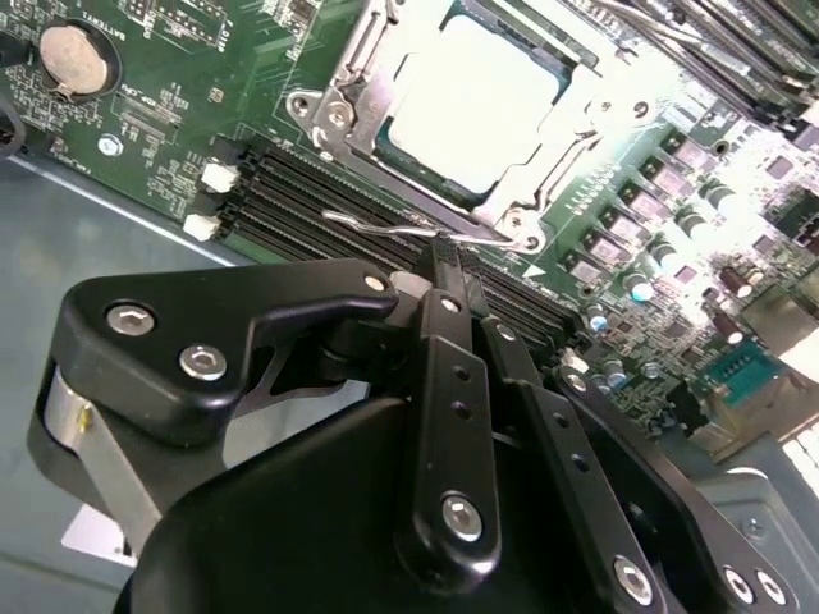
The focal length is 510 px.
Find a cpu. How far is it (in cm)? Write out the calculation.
Location: (474, 96)
Edge pixels: (433, 169), (518, 48)
Apparent size = √((518 - 433)² + (169 - 48)²) = 148 px
Real size ≈ 4.3 cm
Depth = focal length × real size / apparent size = 510 × 4.3 / 148 = 14.8 cm
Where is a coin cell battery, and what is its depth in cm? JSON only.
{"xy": [68, 58], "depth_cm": 15.4}
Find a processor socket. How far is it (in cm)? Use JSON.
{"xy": [385, 115], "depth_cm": 15.9}
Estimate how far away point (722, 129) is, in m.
0.163
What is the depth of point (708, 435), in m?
0.205
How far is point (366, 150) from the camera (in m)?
0.165
